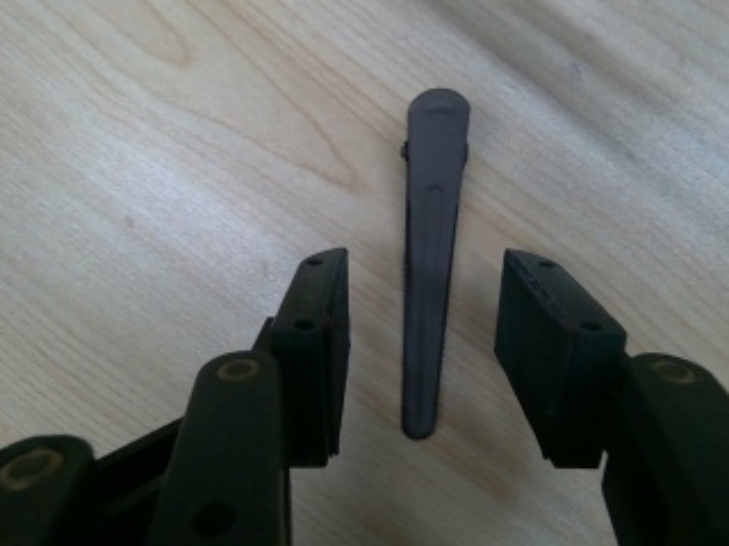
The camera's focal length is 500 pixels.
From the viewpoint, the surface at column 78, row 337 is farther than the slim dark hair clip at column 427, row 228 by approximately 2.1cm.
A string stretched from the slim dark hair clip at column 427, row 228 to the surface at column 78, row 337 would measure 9.1cm.
The distance from the camera to the surface at column 600, row 214 is 10.9cm.
The surface at column 572, row 201 is at a depth of 10.9cm.
The surface at column 536, row 258 and the surface at column 572, row 201 are 1.8cm apart.
Looking through the camera, the surface at column 536, row 258 is about 10.3cm away.
From the lens, the surface at column 347, row 394 is about 12.0cm away.
The depth of the surface at column 299, row 55 is 11.2cm.
